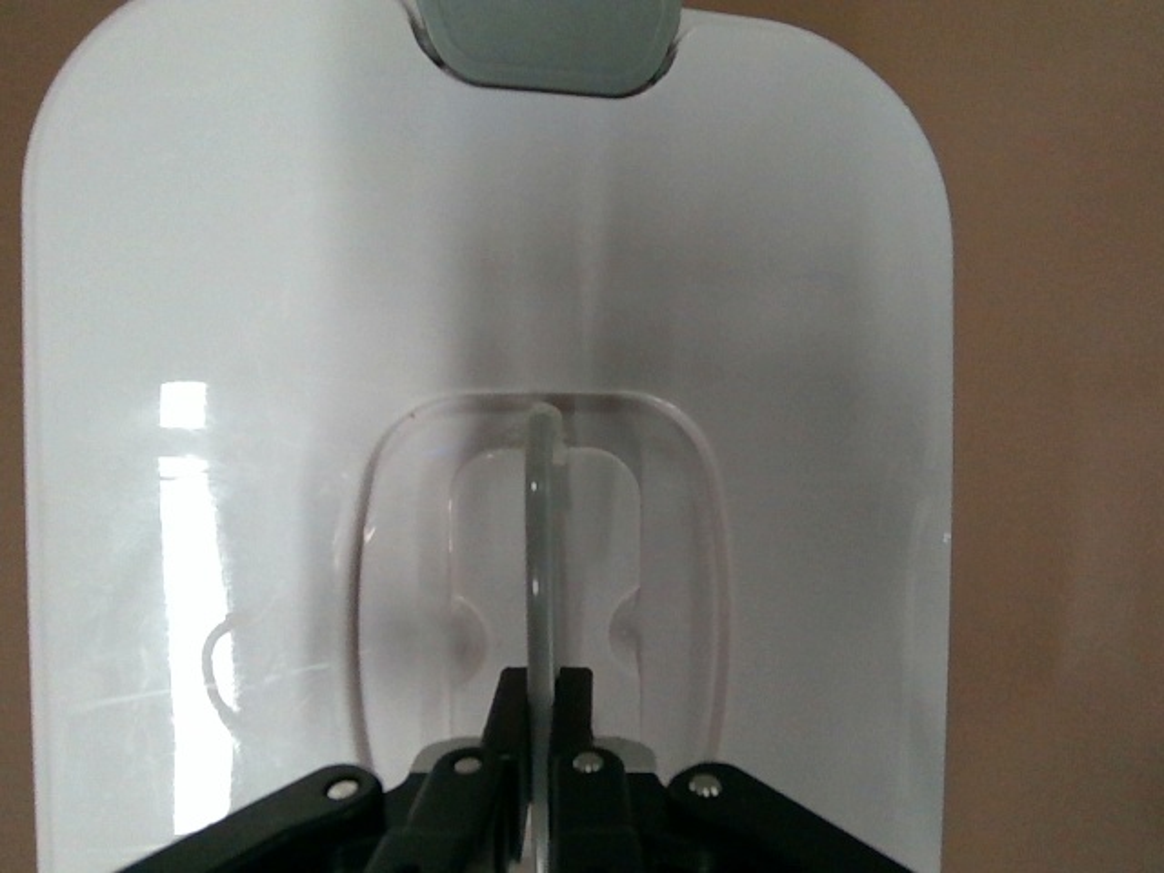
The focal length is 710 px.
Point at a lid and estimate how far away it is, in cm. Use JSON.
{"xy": [239, 273], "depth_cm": 18.2}
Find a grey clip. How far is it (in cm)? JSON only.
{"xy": [548, 37], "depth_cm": 19.6}
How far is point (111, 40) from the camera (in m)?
0.17
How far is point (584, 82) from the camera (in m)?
0.20
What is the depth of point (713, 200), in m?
0.21
